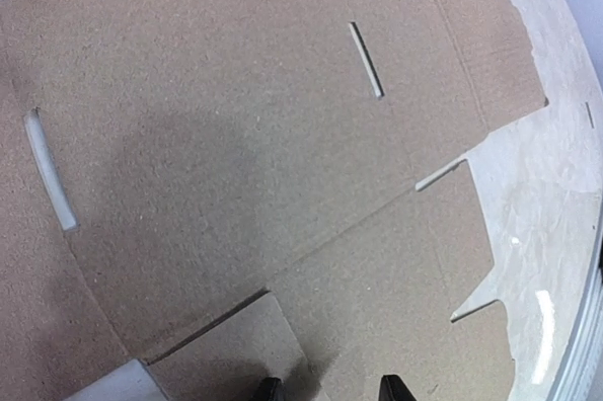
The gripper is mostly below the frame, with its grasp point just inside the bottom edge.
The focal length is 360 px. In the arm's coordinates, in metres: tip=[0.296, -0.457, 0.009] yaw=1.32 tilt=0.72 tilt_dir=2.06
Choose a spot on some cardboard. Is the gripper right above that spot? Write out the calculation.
Cardboard: pixel (208, 379)
Where the gripper would land: (321, 384)
Gap right in the picture: about -0.034 m
Gap up in the picture: about 0.010 m
Picture right, in the arm's axes = (cos(yaw), sin(yaw)) = (cos(1.32), sin(1.32)) = (0.248, 0.969)
Picture up, in the arm's axes = (-sin(yaw), cos(yaw)) = (-0.969, 0.248)
Move = gap right * picture right + gap up * picture up = -0.034 * (0.248, 0.969) + 0.010 * (-0.969, 0.248) = (-0.018, -0.030) m
Goal = tip + move = (0.296, -0.457) + (-0.018, -0.030) = (0.278, -0.487) m
Length of the move = sqrt((-0.018)^2 + (-0.030)^2) = 0.035 m
Lined up (within 0.02 m)? 0.035 >= 0.02, so no
